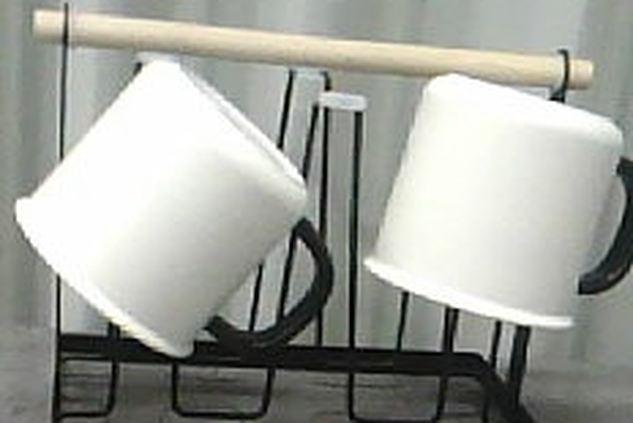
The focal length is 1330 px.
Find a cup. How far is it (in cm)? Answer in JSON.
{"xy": [508, 173], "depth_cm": 53.1}
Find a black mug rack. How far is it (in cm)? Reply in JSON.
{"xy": [339, 399], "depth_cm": 68.2}
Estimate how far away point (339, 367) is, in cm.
71.9
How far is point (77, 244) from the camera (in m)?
0.530
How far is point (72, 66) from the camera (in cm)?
64.2
